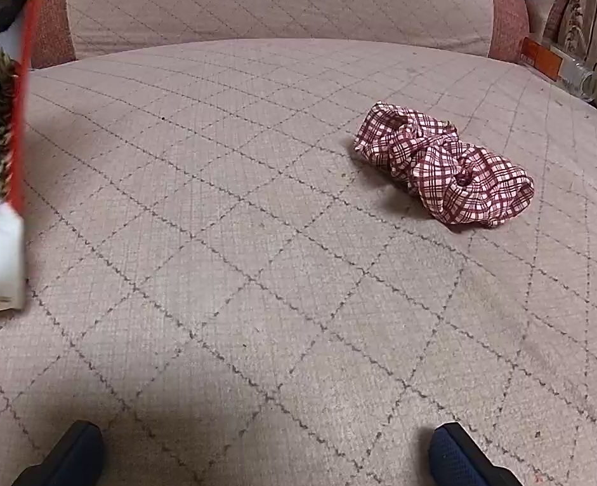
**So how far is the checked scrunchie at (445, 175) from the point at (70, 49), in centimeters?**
54.4 centimeters

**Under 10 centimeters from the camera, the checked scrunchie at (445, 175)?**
No

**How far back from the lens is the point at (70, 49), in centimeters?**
44.7 centimeters

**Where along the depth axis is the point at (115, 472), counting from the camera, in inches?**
3.4 inches

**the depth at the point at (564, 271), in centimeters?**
16.7 centimeters

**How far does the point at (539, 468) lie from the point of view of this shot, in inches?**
3.7 inches

